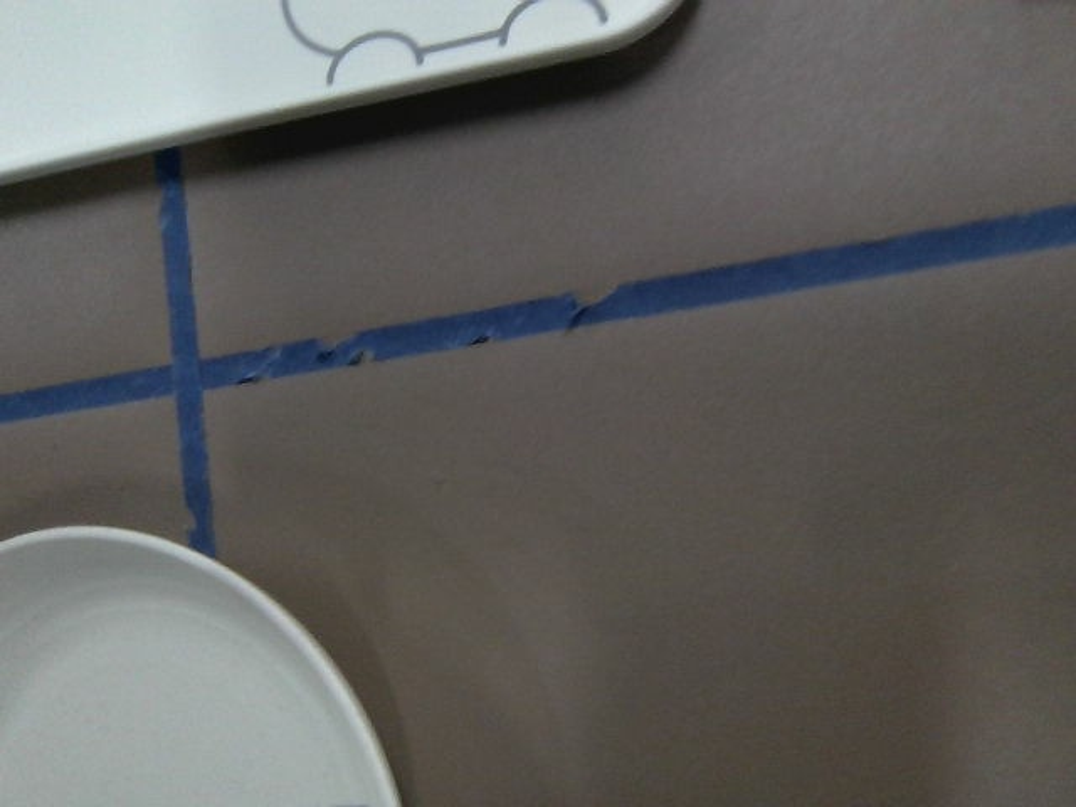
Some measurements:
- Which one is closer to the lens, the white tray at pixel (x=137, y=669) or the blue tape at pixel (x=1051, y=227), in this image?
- The blue tape
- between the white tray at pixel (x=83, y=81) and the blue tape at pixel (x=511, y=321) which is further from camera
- The white tray
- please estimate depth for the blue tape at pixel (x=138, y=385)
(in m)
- Around 0.247 m
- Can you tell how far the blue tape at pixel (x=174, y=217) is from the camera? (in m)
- Around 0.246 m
